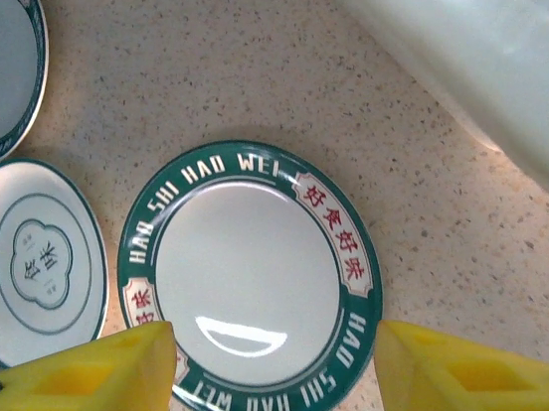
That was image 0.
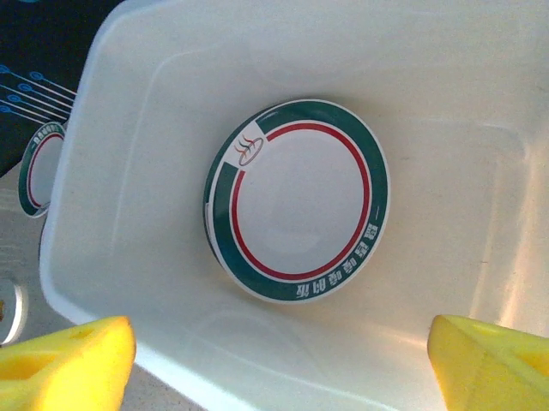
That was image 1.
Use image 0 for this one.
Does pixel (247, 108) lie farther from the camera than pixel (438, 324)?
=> yes
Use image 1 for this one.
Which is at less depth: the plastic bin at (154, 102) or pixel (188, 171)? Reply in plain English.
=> That would be the plastic bin at (154, 102).
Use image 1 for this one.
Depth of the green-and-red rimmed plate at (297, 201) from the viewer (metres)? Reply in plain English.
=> Approximately 0.313 m.
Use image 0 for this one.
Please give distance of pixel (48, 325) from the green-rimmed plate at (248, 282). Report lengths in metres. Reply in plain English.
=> Best guess: 0.189 m.
